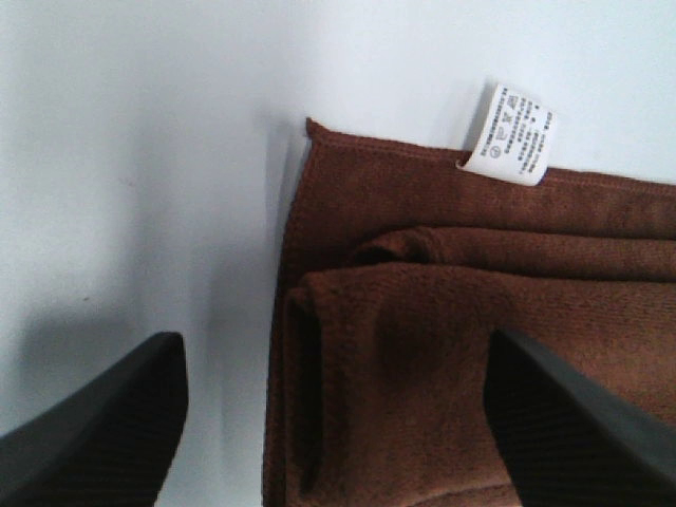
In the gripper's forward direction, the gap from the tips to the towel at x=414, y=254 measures 40 mm.
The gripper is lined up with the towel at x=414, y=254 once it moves 24 mm to the right and 11 mm up.
